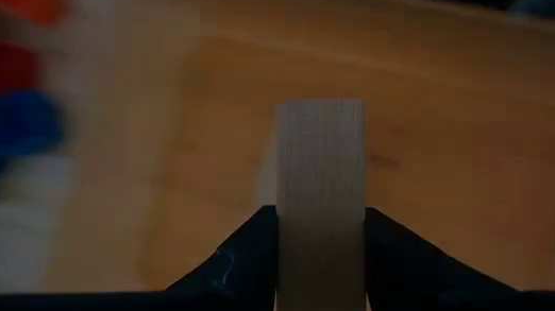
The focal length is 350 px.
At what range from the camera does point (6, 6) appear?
0.720 ft

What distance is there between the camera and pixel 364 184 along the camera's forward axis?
95 mm

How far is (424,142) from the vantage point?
0.641ft

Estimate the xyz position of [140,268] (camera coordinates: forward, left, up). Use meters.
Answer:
(0.220, 0.086, -0.071)

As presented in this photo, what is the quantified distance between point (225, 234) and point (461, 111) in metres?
0.15

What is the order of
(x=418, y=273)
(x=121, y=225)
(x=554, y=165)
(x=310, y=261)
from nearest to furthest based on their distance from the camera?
(x=418, y=273) → (x=310, y=261) → (x=554, y=165) → (x=121, y=225)

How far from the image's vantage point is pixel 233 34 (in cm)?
21.7

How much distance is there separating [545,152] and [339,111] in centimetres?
15.7

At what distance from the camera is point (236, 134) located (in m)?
0.21

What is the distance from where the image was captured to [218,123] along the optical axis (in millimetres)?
216

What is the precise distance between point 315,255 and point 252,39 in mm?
159

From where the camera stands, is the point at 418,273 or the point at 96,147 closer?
the point at 418,273

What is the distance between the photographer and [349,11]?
0.669ft

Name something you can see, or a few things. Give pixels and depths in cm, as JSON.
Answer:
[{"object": "tan wooden block", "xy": [319, 197], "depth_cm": 9.5}]

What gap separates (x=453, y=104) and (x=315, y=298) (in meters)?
0.15

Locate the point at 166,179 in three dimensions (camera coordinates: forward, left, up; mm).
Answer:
(220, 70, -16)

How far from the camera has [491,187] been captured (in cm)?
18.8
